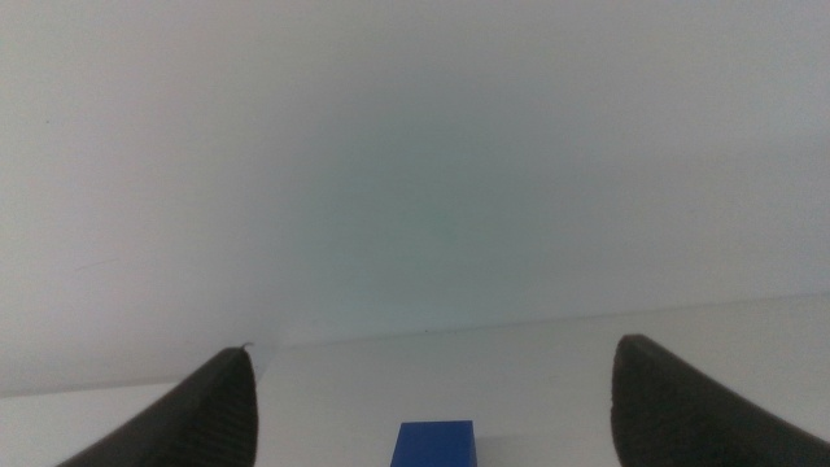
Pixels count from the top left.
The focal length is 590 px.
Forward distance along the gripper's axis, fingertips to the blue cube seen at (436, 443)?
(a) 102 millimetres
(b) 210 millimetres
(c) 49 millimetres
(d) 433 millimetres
b
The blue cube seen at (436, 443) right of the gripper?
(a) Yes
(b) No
a
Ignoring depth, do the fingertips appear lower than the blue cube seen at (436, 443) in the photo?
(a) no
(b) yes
a
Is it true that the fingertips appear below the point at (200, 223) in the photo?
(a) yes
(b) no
a
